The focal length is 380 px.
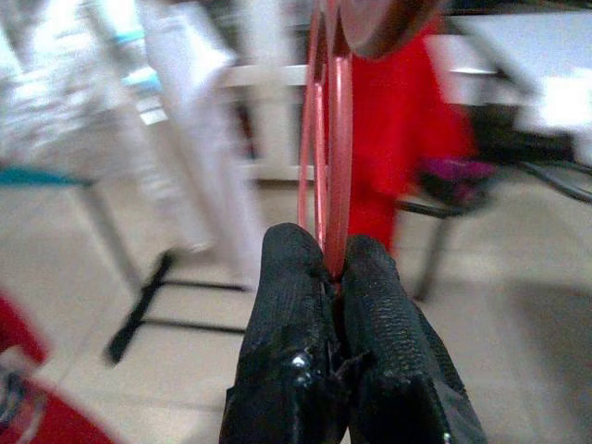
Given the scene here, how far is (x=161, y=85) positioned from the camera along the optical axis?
0.595 meters

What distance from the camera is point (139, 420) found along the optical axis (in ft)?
2.702

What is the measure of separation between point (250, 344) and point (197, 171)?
1.955 feet

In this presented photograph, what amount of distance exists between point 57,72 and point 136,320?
67.8 centimetres

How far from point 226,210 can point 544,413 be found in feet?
2.665

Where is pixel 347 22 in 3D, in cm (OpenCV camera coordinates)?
(0.9, -3.4, 6.6)

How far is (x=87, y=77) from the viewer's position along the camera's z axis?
20.14 inches

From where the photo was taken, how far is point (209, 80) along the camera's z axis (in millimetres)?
482

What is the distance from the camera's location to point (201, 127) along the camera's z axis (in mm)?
532

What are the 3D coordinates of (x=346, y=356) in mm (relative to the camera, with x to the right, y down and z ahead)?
(9, 23, 63)

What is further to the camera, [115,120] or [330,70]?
[115,120]

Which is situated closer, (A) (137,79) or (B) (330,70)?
(B) (330,70)

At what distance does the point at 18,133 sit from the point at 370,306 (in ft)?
2.218

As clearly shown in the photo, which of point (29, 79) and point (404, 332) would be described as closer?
point (404, 332)

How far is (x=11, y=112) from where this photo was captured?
0.541 metres

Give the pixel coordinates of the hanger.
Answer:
(333, 138)

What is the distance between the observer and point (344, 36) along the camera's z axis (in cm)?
6.9

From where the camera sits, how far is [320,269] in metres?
0.076
